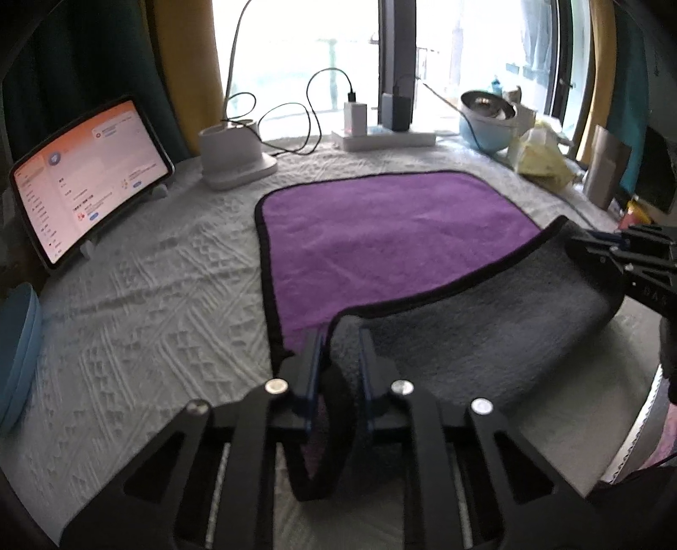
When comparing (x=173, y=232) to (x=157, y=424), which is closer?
(x=157, y=424)

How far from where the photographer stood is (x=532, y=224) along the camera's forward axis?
0.232 meters

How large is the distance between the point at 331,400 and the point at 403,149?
0.416 metres

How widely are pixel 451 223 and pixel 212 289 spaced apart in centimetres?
22.0

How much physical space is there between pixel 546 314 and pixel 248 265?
239 mm

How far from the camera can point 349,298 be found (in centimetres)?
17.0

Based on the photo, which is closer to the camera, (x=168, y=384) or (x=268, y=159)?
(x=168, y=384)

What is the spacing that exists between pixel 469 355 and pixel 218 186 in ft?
1.073

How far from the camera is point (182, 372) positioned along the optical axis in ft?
0.438

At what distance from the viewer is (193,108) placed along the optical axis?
0.319 metres

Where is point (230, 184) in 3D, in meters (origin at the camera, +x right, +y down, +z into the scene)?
(-0.134, -0.116, 0.302)

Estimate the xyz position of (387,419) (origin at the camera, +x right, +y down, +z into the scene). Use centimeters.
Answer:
(1.6, 4.4, 6.9)

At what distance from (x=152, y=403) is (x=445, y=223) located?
0.278 meters

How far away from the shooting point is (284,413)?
72 mm

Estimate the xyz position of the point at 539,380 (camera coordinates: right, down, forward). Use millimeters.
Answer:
(128, 67, 115)

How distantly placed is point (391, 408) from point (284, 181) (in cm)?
29.6

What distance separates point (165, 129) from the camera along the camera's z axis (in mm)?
316

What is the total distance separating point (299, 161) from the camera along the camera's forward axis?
359mm

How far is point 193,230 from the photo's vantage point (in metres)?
0.238

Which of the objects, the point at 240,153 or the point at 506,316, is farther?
the point at 240,153

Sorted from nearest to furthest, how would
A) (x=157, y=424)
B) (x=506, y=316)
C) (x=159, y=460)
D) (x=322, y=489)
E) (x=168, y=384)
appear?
(x=159, y=460)
(x=322, y=489)
(x=157, y=424)
(x=168, y=384)
(x=506, y=316)

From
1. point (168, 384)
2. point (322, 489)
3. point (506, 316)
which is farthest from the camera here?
point (506, 316)

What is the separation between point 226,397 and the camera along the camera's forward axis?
12.6 centimetres
